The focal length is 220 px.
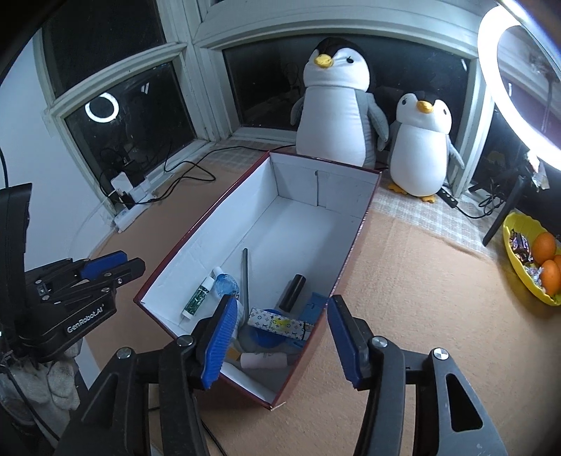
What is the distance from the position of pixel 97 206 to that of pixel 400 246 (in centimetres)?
66.4

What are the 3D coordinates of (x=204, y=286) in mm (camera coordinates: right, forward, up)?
(-113, 301, -62)

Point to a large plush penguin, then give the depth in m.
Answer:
[333, 105], 0.323 m

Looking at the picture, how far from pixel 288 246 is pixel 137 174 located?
43.9 centimetres

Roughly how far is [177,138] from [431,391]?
2.529 feet

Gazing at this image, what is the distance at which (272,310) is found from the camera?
27.1 cm

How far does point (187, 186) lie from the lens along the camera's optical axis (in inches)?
19.88

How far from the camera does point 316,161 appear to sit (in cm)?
31.7

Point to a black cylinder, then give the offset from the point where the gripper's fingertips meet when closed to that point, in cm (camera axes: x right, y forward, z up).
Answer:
(294, 292), offset (1.6, 15.0, -2.8)

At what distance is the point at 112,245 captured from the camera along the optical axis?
41.6cm

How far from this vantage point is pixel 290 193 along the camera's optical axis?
0.40m

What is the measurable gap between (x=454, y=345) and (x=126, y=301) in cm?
53.9

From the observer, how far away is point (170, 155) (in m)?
0.59

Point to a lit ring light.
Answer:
[504,94]

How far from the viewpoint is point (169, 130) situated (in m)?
0.55

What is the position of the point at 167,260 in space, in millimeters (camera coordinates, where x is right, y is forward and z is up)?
(-137, 233, -20)

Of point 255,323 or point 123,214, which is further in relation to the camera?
point 123,214

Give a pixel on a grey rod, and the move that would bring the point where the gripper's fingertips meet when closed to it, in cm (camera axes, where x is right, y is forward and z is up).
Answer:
(244,276), offset (-5.5, 18.6, -1.2)

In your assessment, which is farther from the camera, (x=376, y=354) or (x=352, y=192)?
(x=352, y=192)

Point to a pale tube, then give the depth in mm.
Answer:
(262, 360), 222 mm

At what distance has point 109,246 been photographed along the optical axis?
0.42 metres

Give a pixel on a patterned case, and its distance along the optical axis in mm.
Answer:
(276, 324), 246 mm

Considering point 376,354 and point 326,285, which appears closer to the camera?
point 376,354
